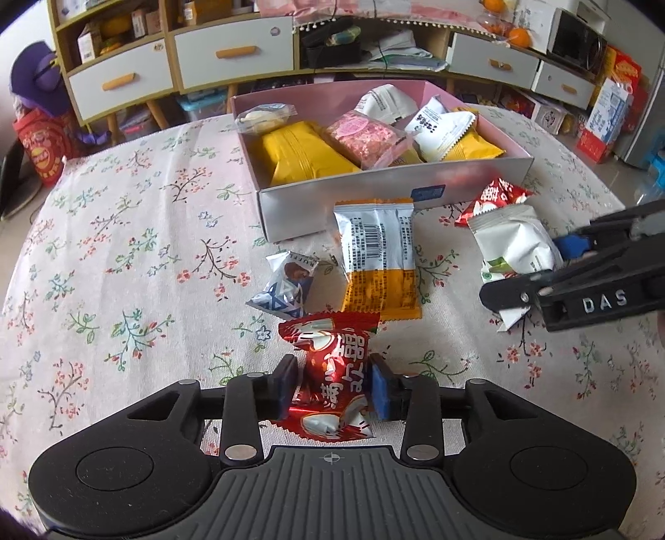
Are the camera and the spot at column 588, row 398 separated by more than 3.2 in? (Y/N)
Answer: Y
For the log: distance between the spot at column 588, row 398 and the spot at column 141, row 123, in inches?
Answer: 50.0
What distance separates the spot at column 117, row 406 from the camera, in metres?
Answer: 0.145
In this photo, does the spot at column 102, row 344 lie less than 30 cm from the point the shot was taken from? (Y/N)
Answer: Y
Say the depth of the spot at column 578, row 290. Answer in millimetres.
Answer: 95
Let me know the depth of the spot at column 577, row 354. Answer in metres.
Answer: 0.166
